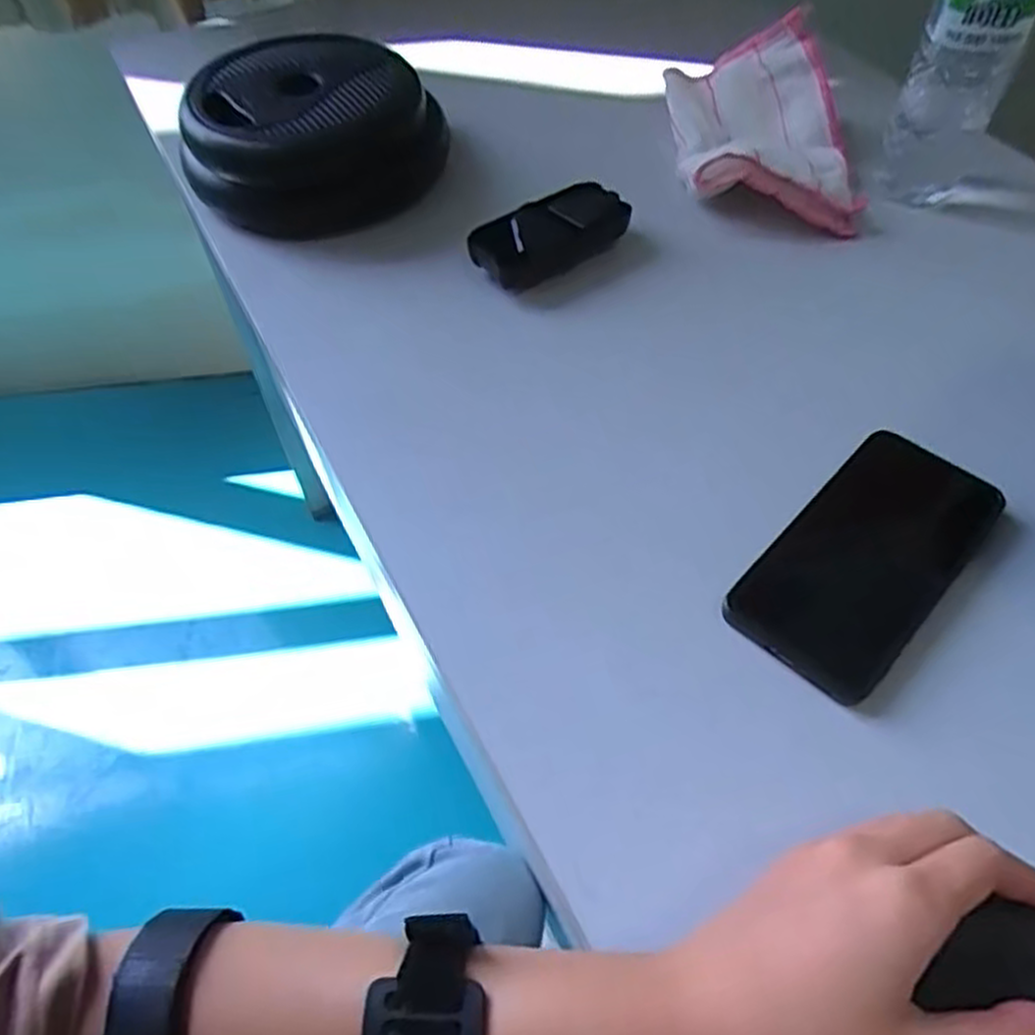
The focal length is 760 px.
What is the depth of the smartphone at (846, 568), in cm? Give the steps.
Edges: (939, 457), (785, 665)
Physical size across the line of sight: about 12.7 cm
Apparent size = sqrt((939 - 785)^2 + (665 - 457)^2) = 259 px
Depth = focal length * physical size / apparent size = 760 * 12.7 / 259 = 37.3 cm
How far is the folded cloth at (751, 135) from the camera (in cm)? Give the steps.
Edges: (785, 14), (852, 237)
Physical size across the line of sight: about 17.1 cm
Apparent size = sqrt((852 - 785)^2 + (237 - 14)^2) = 233 px
Depth = focal length * physical size / apparent size = 760 * 17.1 / 233 = 55.8 cm
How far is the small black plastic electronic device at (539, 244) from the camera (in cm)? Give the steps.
Edges: (479, 268), (624, 201)
Physical size across the line of sight: about 10.8 cm
Apparent size = sqrt((624 - 479)^2 + (268 - 201)^2) = 160 px
Depth = focal length * physical size / apparent size = 760 * 10.8 / 160 = 51.3 cm
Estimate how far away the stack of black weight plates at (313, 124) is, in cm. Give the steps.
Edges: (180, 136), (449, 136)
Physical size across the line of sight: about 19.3 cm
Apparent size = 449 - 180 = 269 px
Depth = focal length * physical size / apparent size = 760 * 19.3 / 269 = 54.5 cm
